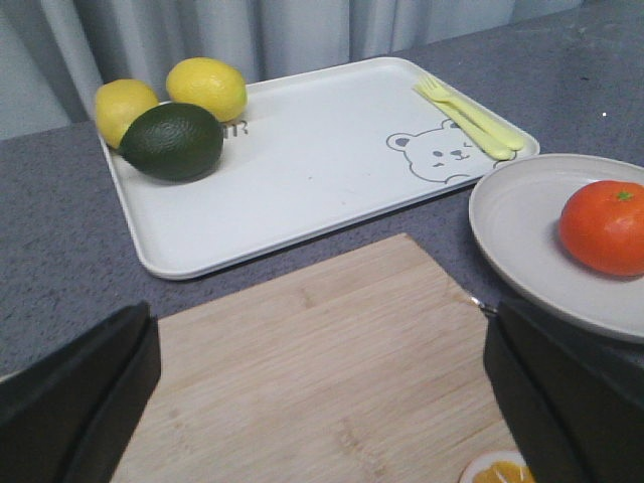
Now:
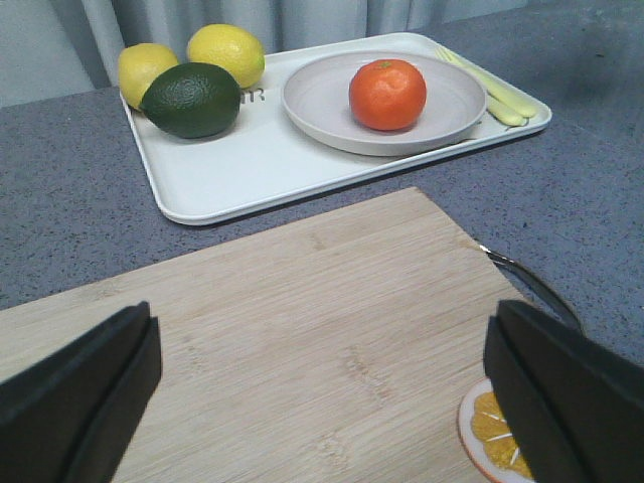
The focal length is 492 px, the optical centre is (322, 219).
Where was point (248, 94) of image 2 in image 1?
[230, 127]
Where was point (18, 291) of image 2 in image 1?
out of view
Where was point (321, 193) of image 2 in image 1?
[309, 238]
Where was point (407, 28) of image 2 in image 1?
[390, 50]
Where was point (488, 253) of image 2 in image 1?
[481, 307]
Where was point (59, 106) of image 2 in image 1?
[36, 143]
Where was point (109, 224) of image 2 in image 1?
[89, 279]
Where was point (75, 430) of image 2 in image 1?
on the gripper
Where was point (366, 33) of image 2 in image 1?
[350, 57]
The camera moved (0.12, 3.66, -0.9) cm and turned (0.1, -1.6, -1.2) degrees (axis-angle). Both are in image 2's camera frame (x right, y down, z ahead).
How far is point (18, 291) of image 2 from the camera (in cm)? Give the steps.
Same point in image 1: out of view, so can't triangulate
Depth by eye ~ 32.0 cm
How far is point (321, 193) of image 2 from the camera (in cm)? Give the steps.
Same point in image 1: (309, 238)
Lens distortion: small
Without the rotation = (309, 238) rotated by (-0.1, 1.6, 1.2) degrees = (322, 239)
Shift in y = 239 - 193 = 46 px
Pixels from centre = 239 - 219 = 20 px
Depth = (focal length * move down - pixels from centre * move ahead) / shift = (492 * 3.66 - 20 * (-0.9)) / 46 = (1800.72 - (-18)) / 46 = 1818.72 / 46 = 39.5 cm
